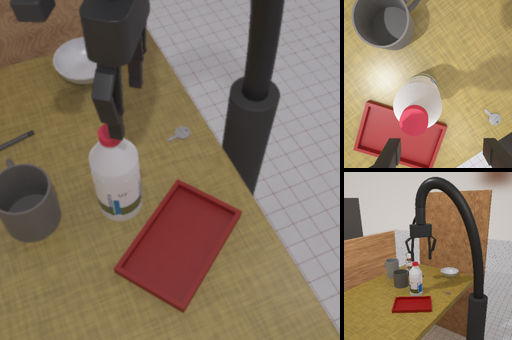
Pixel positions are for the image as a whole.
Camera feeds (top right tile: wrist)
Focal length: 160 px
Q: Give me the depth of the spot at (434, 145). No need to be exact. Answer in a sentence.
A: The distance between the lens and the spot at (434, 145) is 35 cm.
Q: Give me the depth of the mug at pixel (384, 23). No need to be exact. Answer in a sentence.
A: The distance between the lens and the mug at pixel (384, 23) is 31 cm.
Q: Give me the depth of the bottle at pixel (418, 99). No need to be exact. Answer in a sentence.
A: The distance between the lens and the bottle at pixel (418, 99) is 18 cm.
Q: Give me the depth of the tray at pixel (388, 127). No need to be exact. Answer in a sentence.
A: The distance between the lens and the tray at pixel (388, 127) is 34 cm.
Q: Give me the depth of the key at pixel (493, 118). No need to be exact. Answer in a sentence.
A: The distance between the lens and the key at pixel (493, 118) is 34 cm.
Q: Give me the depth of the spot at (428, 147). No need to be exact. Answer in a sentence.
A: The distance between the lens and the spot at (428, 147) is 35 cm.
